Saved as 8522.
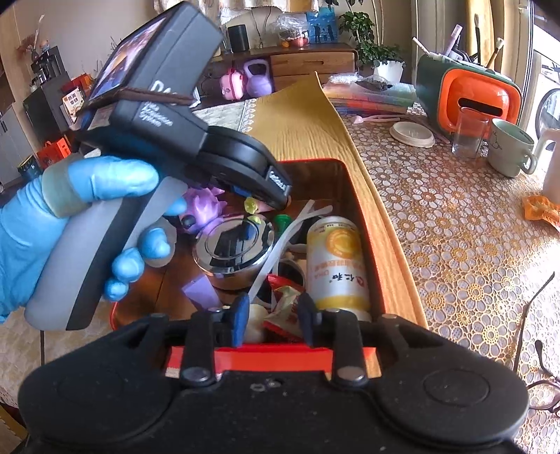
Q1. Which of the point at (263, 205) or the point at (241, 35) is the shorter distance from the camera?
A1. The point at (263, 205).

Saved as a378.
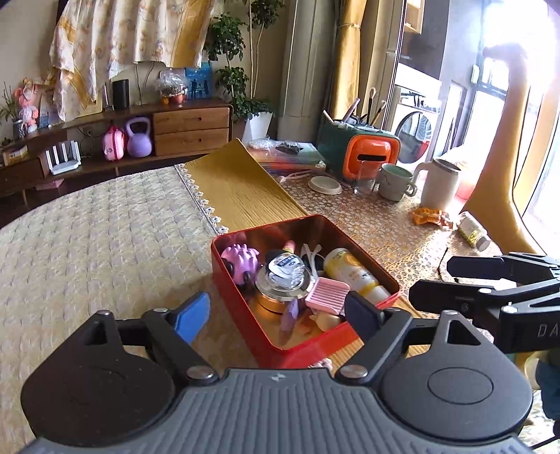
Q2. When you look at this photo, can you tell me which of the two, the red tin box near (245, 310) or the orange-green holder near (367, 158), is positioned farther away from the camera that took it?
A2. The orange-green holder.

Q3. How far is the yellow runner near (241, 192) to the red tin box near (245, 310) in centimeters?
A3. 35.9 centimetres.

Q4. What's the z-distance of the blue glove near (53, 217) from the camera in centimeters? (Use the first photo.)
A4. 9.0 centimetres.

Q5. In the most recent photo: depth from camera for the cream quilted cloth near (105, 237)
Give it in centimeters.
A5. 39.6 centimetres.

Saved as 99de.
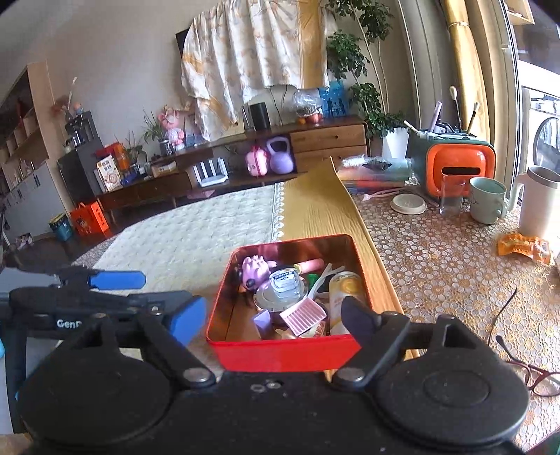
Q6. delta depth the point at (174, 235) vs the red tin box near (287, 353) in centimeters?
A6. 39.6 centimetres.

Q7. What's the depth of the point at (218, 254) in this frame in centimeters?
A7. 52.0 centimetres.

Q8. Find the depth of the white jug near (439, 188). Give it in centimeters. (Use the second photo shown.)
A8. 55.5 centimetres.

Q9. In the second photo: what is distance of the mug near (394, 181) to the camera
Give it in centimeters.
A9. 58.9 centimetres.

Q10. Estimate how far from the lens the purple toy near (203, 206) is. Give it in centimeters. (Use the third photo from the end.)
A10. 24.0 centimetres.

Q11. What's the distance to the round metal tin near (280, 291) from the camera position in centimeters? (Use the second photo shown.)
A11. 30.7 centimetres.

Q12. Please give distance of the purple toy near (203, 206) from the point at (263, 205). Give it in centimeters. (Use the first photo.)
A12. 5.7 centimetres.

